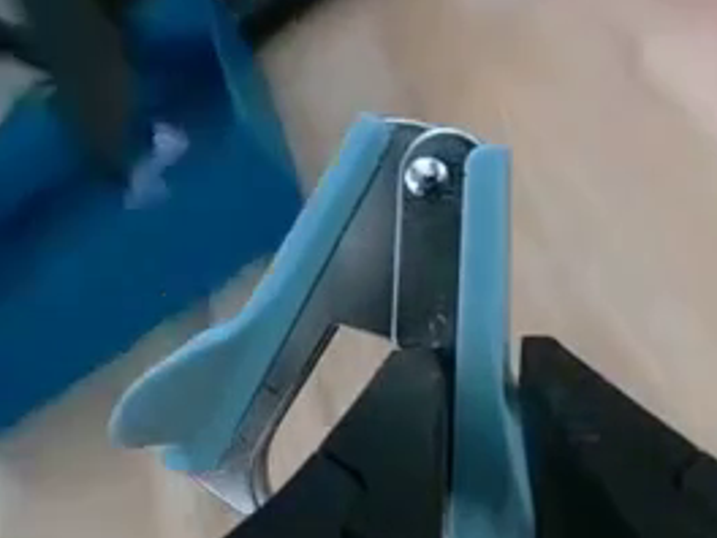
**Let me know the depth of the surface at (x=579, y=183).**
36.3 cm

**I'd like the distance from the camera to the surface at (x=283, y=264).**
11.1 cm

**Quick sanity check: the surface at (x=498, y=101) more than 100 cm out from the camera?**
No

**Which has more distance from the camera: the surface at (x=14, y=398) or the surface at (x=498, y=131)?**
The surface at (x=14, y=398)

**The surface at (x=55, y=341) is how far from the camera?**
44.9 cm

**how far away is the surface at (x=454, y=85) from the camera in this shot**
44.3 cm

